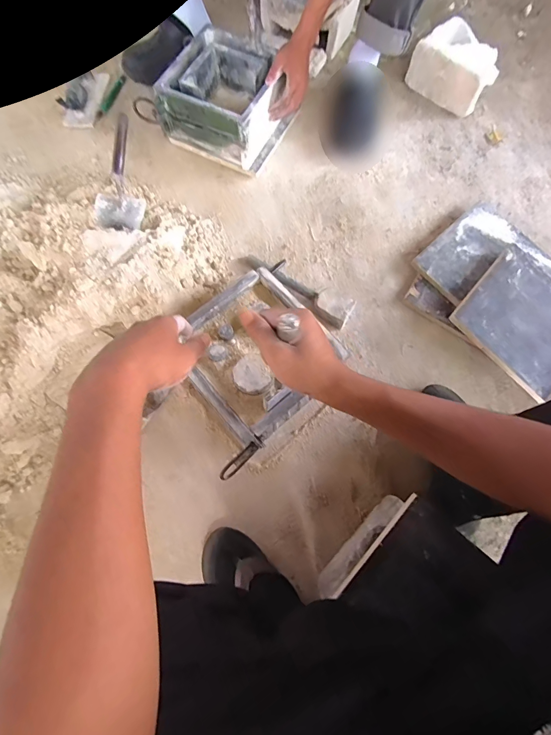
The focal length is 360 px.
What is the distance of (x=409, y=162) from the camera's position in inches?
34.51

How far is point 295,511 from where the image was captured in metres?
0.668

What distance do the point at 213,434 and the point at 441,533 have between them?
41.8 cm

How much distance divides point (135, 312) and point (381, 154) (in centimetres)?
69.8

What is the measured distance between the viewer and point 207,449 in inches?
27.61

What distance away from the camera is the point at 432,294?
30.36 inches

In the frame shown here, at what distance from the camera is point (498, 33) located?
1005 mm

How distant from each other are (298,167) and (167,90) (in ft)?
1.042

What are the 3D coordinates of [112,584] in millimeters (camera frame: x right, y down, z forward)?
(-88, 117, 194)

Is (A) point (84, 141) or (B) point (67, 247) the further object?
(A) point (84, 141)

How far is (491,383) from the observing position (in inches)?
29.24

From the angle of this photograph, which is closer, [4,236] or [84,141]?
[4,236]

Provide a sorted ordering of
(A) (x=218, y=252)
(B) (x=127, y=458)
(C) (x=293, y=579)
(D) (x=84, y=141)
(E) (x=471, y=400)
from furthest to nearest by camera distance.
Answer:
1. (D) (x=84, y=141)
2. (A) (x=218, y=252)
3. (E) (x=471, y=400)
4. (C) (x=293, y=579)
5. (B) (x=127, y=458)

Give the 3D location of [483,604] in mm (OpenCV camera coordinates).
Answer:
(263, 299, 452)

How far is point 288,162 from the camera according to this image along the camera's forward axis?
853 millimetres

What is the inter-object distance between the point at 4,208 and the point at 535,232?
47.50 inches

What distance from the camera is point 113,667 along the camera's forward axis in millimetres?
176

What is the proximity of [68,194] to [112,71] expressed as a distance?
16.09 inches

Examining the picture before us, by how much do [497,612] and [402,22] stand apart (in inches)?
38.32

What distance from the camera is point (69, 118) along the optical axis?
91.3cm

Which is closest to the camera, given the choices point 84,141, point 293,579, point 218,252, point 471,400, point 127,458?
point 127,458

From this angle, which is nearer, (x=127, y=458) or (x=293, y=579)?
(x=127, y=458)

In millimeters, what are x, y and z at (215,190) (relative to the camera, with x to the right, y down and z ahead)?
(-141, -418, 848)
